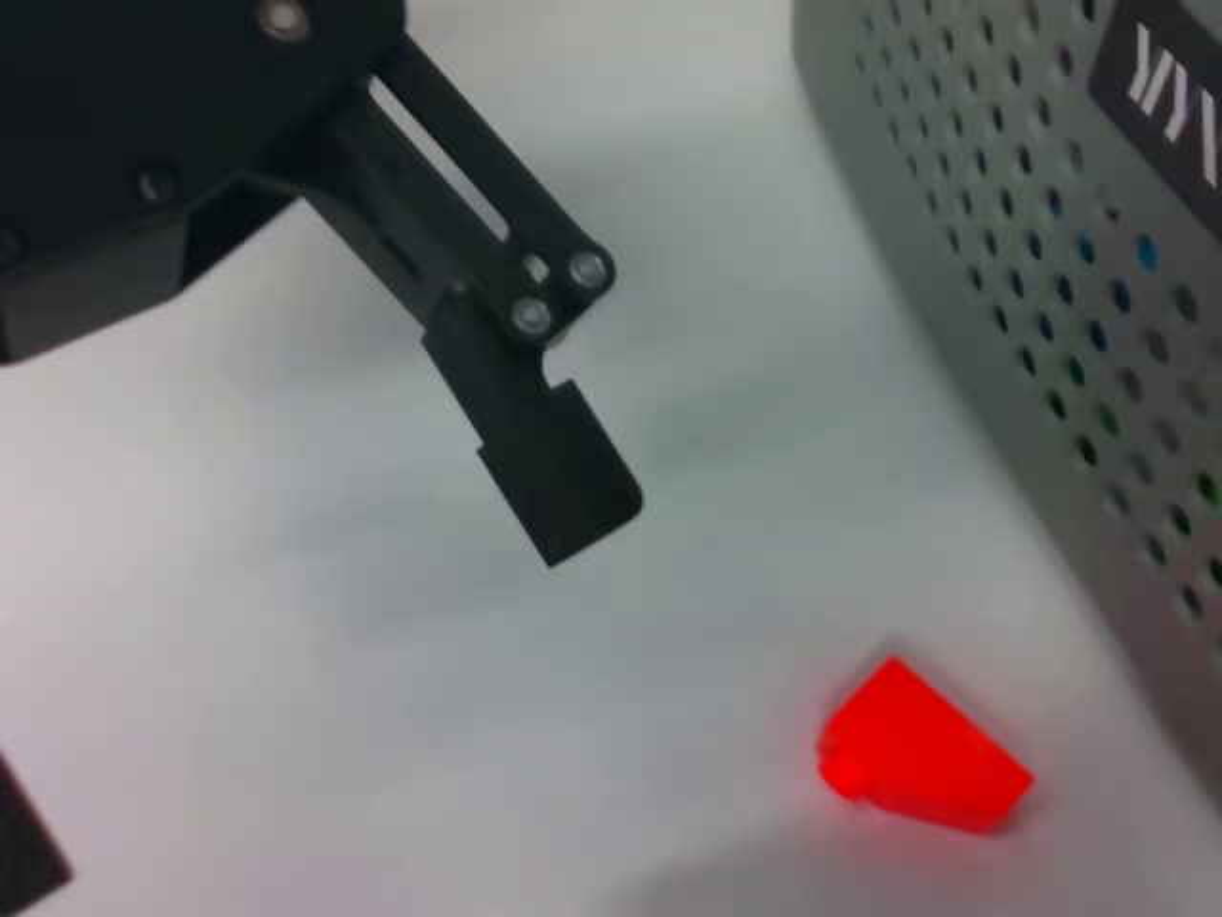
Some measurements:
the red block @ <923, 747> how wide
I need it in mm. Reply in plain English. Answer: Close to 22 mm.
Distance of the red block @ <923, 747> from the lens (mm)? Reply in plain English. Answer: About 200 mm.
